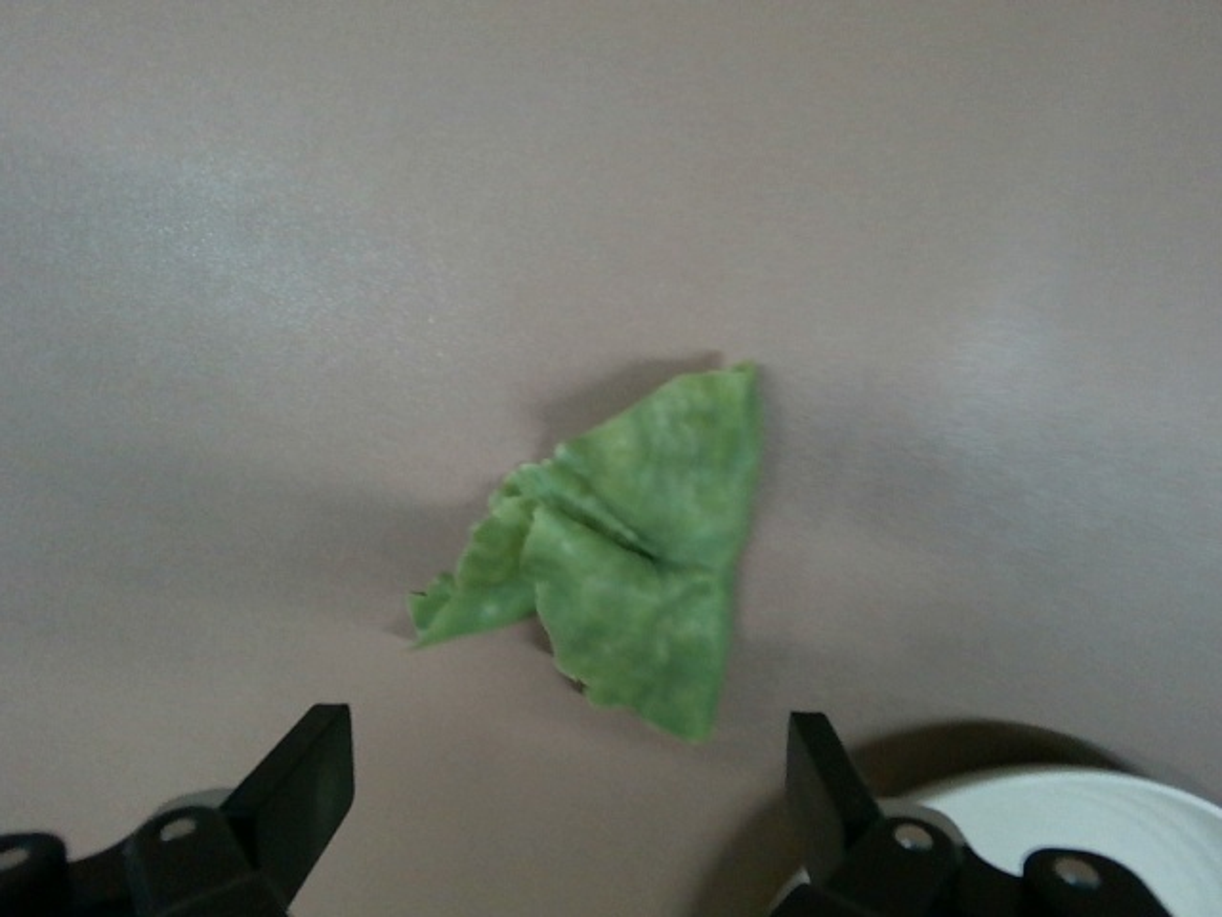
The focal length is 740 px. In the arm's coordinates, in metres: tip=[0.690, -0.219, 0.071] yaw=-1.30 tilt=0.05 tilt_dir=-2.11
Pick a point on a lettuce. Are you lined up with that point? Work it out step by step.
Lettuce: pixel (640, 554)
Spot straight below the gripper: (576, 645)
Error right in the image ≈ 0.019 m
Error up in the image ≈ 0.028 m
Image right, in the arm's axes = (cos(yaw), sin(yaw)) = (cos(-1.30), sin(-1.30)) = (0.267, -0.964)
Image up, in the arm's axes = (-sin(yaw), cos(yaw)) = (0.964, 0.267)
Move = error right × image right + error up × image up = 0.019 × (0.267, -0.964) + 0.028 × (0.964, 0.267) = (0.032, -0.011) m
New position = tip + move = (0.690, -0.219) + (0.032, -0.011) = (0.722, -0.230) m
Distance to move = √(0.032² + (-0.011)²) = 0.034 m
Lined up (within 0.02 m)? 0.034 ≥ 0.02, so no
